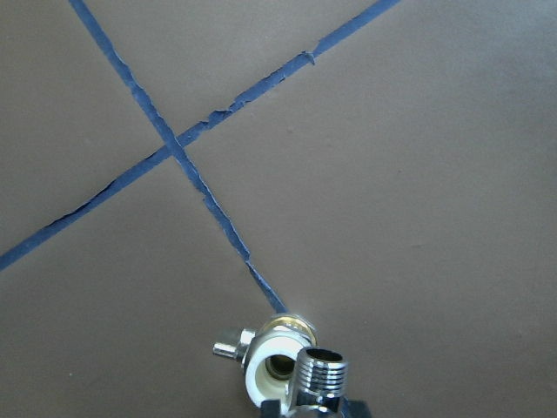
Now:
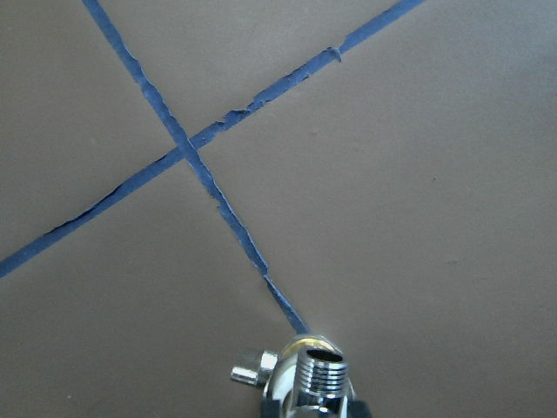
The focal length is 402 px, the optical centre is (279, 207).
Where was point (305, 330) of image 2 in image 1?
[283, 310]
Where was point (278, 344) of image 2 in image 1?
[257, 322]
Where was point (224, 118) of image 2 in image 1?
[208, 118]
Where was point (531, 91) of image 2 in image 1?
[487, 90]
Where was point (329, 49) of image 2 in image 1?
[303, 53]
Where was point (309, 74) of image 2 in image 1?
[285, 76]
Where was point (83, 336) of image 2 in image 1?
[82, 319]
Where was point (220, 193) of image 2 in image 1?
[205, 187]
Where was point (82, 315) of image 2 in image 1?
[81, 300]
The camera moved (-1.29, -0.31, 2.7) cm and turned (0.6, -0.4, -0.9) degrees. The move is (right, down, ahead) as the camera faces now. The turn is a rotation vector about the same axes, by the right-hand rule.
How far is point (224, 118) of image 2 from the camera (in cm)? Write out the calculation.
Same point in image 1: (208, 118)
Lens distortion: small
Corrected for the turn = (208, 118) rotated by (-0.6, 0.4, 0.9) degrees = (212, 121)
Parallax in x = 212 − 224 = -12 px
Pixels from centre = 212 − 279 = -67 px
Depth = (focal length × move right − pixels from centre × move ahead) / parallax = (402 × (-1.29) − (-67) × 2.7) / (-12) = (-518.58 − (-180.9)) / (-12) = -337.68 / (-12) = 28.1 cm
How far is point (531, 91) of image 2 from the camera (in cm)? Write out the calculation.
Same point in image 1: (487, 90)
Lens distortion: small
Corrected for the turn = (487, 90) rotated by (-0.6, 0.4, 0.9) degrees = (492, 97)
Parallax in x = 492 − 531 = -39 px
Pixels from centre = 492 − 279 = 213 px
Depth = (focal length × move right − pixels from centre × move ahead) / parallax = (402 × (-1.29) − 213 × 2.7) / (-39) = (-518.58 − 575.1) / (-39) = -1093.68 / (-39) = 28.0 cm
